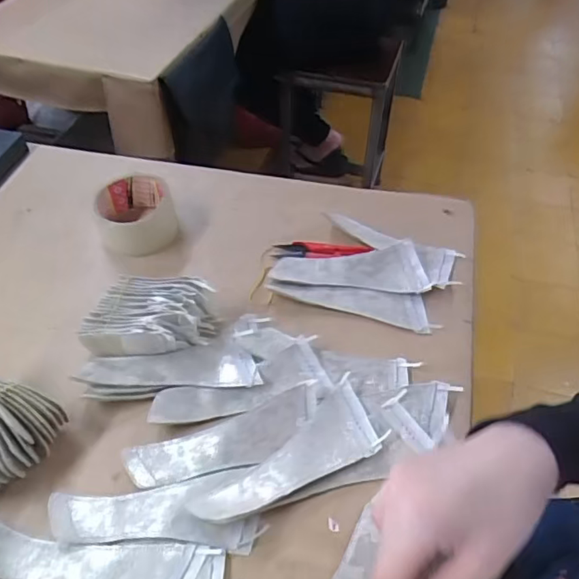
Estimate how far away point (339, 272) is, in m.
0.56
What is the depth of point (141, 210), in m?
0.60
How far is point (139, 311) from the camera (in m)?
0.48
